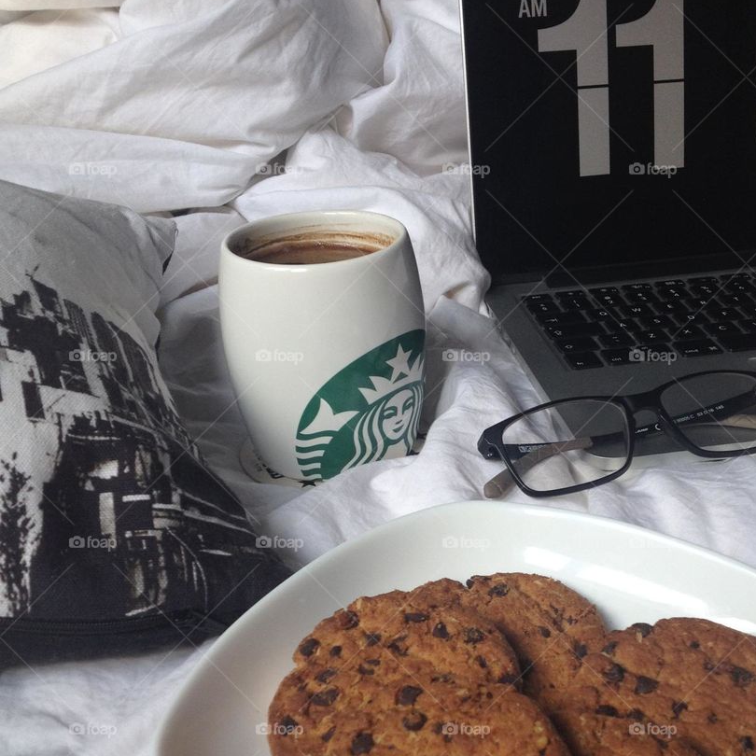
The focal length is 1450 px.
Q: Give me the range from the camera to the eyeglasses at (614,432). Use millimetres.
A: 614
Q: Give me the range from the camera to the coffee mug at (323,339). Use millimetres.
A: 585
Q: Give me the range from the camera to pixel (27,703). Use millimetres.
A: 517
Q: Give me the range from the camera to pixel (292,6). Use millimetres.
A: 767
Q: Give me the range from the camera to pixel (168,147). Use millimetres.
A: 776
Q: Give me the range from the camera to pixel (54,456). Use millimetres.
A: 521
